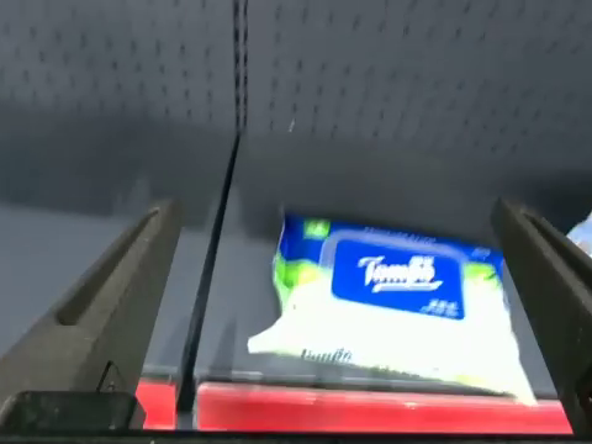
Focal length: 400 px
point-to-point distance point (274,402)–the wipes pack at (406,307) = 11.4 centimeters.
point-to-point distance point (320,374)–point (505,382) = 12.6 centimeters.
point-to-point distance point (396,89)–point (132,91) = 29.3 centimeters.
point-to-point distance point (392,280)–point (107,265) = 23.2 centimeters.
